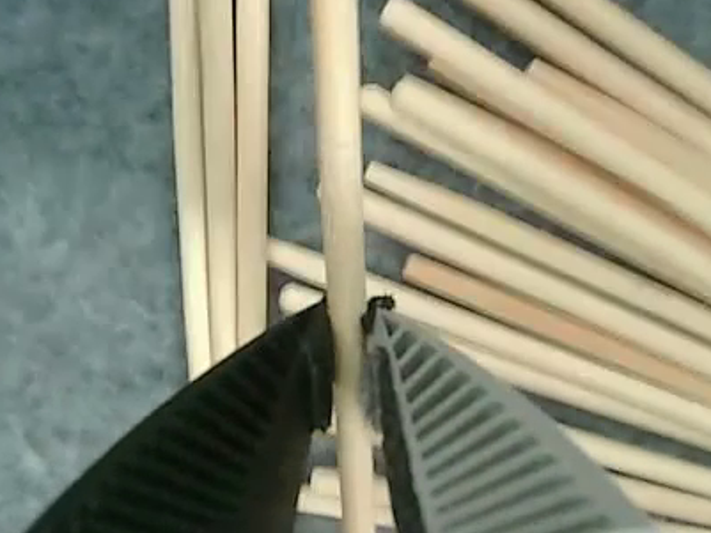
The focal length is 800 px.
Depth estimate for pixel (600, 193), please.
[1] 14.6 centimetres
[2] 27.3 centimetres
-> [1] 14.6 centimetres
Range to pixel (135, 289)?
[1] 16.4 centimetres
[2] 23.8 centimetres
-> [1] 16.4 centimetres
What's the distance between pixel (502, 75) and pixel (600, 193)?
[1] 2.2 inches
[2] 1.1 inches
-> [2] 1.1 inches
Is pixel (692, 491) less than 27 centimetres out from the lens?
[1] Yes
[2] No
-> [1] Yes
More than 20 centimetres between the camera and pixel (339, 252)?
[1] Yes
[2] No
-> [2] No
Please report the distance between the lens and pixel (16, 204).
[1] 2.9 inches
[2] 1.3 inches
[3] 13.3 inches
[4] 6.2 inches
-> [4] 6.2 inches
